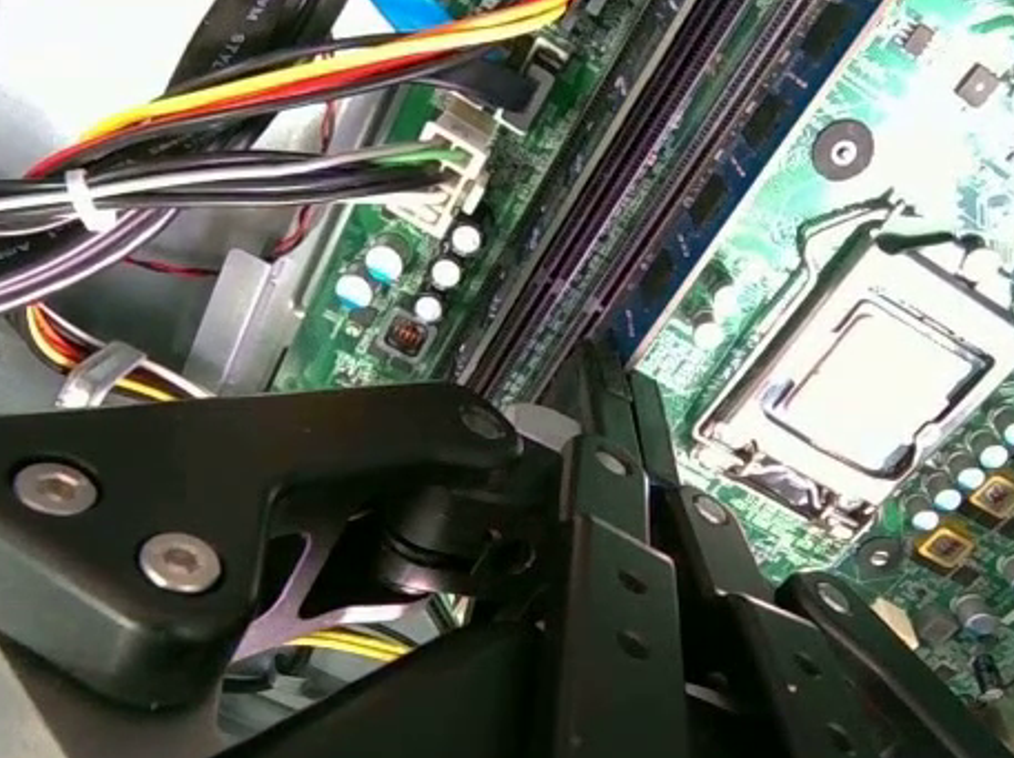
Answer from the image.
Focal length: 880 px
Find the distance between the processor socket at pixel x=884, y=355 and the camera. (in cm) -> Looks like 19.2 cm.
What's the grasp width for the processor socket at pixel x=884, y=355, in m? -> 0.066 m
